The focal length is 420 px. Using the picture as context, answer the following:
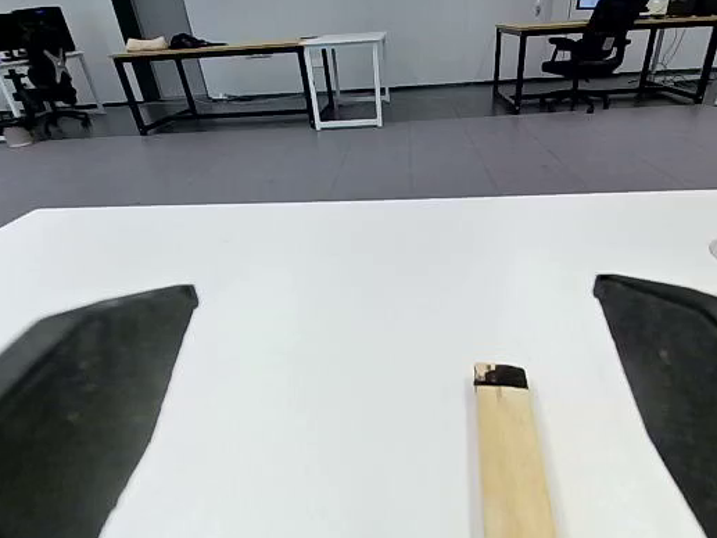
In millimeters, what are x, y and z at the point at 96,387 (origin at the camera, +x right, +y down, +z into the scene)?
(-39, 18, 63)

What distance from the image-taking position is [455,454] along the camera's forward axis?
0.211 m

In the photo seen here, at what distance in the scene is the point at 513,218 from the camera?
1.484ft

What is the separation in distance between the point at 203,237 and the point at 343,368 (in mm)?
270

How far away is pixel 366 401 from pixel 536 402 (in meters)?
0.097

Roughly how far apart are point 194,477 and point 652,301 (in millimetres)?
218

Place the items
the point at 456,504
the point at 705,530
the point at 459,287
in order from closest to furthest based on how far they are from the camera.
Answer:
the point at 705,530 → the point at 456,504 → the point at 459,287

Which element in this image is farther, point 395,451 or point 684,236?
point 684,236

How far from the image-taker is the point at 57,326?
6.1cm

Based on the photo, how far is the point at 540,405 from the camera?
235mm

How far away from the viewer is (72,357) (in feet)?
0.193

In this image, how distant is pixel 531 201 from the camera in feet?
1.594

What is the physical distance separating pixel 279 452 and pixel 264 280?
18.6cm

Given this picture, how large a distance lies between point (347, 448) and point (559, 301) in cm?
20.5

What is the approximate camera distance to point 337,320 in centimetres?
32.2

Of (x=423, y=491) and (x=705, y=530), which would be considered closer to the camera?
(x=705, y=530)

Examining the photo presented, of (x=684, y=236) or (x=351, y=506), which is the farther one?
(x=684, y=236)

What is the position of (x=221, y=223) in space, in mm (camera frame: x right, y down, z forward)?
(-162, -53, 500)

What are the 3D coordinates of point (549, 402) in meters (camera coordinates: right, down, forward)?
(0.109, 0.077, 0.237)

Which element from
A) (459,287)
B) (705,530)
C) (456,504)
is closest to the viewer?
(705,530)

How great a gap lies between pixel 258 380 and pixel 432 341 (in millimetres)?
120

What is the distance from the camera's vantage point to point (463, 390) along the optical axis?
0.250 metres

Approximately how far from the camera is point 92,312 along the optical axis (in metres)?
0.065
